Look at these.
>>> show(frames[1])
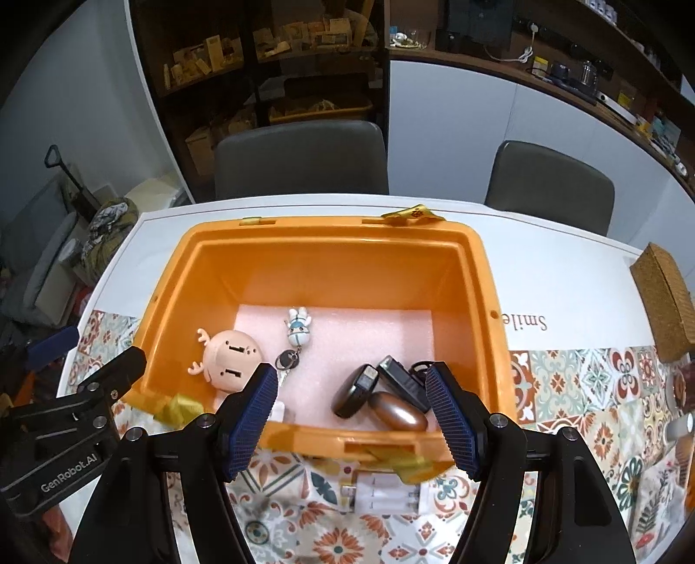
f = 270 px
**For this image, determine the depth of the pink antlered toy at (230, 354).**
0.255 m

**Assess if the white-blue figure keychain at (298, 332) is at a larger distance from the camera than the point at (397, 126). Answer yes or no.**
no

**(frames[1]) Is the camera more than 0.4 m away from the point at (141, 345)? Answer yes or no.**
no

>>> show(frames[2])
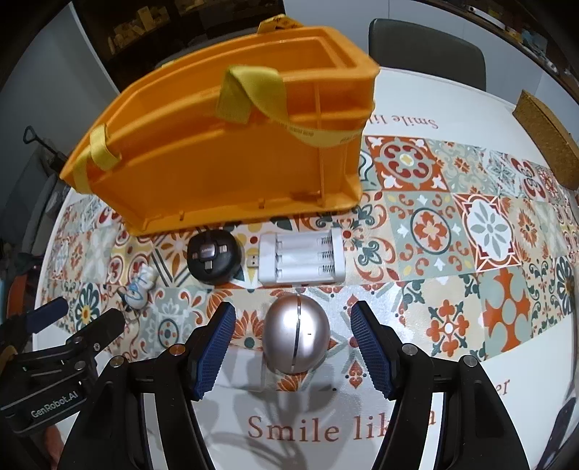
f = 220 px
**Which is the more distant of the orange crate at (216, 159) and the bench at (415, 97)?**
the bench

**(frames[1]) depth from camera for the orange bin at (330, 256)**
0.255 m

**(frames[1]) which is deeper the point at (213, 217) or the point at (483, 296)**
the point at (213, 217)

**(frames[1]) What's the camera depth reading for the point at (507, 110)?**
0.569 m

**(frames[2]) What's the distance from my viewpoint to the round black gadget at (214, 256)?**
0.191 m

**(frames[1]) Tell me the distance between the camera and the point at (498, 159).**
0.405 m

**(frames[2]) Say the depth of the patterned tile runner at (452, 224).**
0.198 m

